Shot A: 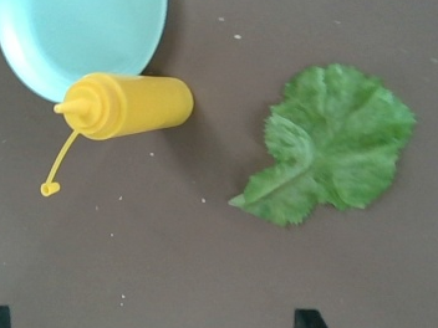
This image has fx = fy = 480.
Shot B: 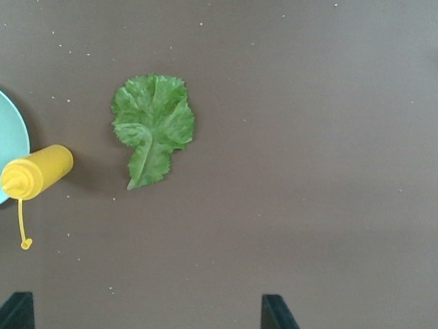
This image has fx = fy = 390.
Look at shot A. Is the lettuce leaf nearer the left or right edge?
right
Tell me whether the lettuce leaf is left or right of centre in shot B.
left
